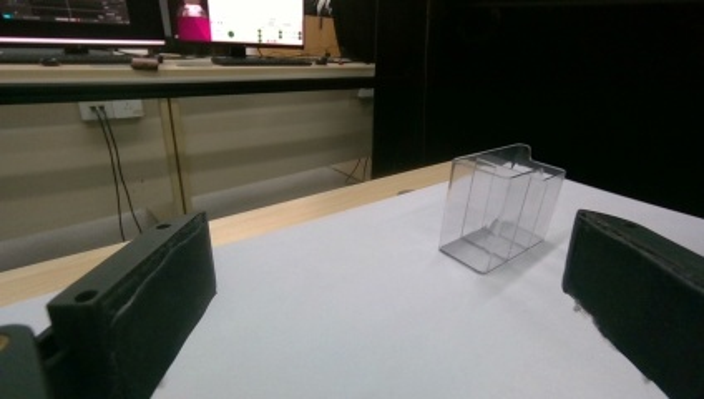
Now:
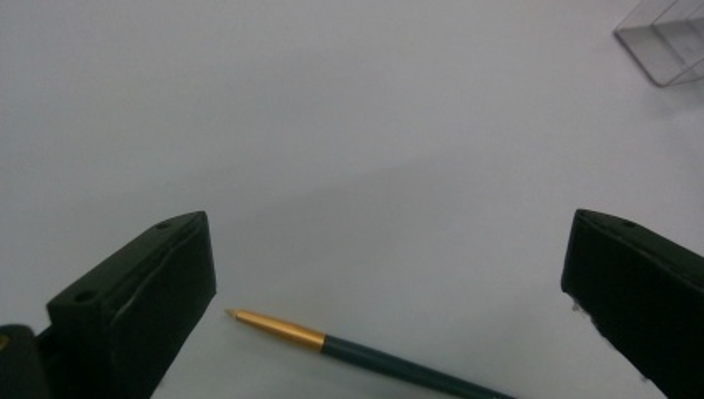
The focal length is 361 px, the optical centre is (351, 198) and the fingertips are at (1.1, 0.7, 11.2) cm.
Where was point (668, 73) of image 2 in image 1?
[484, 263]
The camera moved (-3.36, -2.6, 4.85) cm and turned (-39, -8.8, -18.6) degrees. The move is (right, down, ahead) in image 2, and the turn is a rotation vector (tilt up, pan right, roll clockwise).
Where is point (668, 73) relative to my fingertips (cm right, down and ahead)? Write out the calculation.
Same point in image 1: (484, 263)
Lens distortion: small
Without the rotation = (484, 263) rotated by (39, 8.8, 18.6) degrees = (577, 60)
Shift in x = 577 − 668 = -91 px
Pixels from centre = 577 − 351 = 226 px
Depth = (focal length × move right − pixels from centre × move ahead) ÷ shift = (361 × (-3.36) − 226 × 4.85) ÷ (-91) = (-1212.96 − 1096.1) ÷ (-91) = -2309.06 ÷ (-91) = 25.4 cm
Right of the camera ≈ 22.6 cm
Down from the camera ≈ -8.9 cm
Offset = (right, down, depth) − fingertips = (22.6, -8.9, 25.4) − (1.1, 0.7, 11.2) = (21.5, -9.6, 14.2) cm
Between the fingers? no
